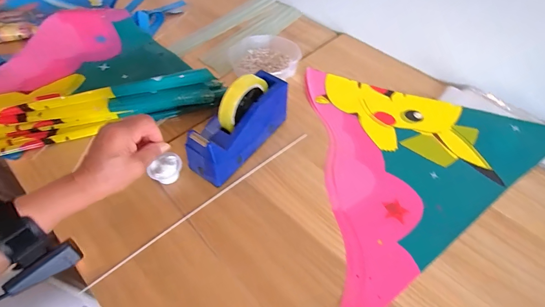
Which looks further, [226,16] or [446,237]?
[226,16]

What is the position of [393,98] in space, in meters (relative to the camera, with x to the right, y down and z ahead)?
(0.265, -0.121, 0.649)

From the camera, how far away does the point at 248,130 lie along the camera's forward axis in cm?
48.5

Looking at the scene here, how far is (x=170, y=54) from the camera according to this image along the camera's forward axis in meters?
0.70

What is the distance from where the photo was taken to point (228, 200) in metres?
0.48

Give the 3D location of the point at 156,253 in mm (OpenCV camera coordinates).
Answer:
(-167, 143, 427)

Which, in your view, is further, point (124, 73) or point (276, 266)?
point (124, 73)

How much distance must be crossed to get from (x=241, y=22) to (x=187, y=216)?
0.59 m

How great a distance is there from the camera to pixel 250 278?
1.377ft

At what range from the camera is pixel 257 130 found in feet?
1.66

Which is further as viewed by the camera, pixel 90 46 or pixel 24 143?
pixel 90 46

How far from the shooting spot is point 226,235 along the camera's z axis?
0.45 metres

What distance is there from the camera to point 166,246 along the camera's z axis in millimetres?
433

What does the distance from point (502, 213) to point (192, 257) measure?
50.1 centimetres

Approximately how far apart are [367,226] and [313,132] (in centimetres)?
20.7

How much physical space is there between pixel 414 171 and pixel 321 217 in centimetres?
20.2

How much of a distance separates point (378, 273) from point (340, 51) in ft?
1.81

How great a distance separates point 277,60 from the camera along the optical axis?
68.9 centimetres

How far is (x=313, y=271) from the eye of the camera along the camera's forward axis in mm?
418

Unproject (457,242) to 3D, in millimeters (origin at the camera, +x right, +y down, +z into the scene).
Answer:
(283, 135, 453)

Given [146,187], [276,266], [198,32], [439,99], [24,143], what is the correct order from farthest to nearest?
[198,32] → [439,99] → [24,143] → [146,187] → [276,266]

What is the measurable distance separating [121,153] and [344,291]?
33.6 cm

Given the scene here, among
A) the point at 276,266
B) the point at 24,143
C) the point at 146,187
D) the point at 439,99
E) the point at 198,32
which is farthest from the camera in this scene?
the point at 198,32
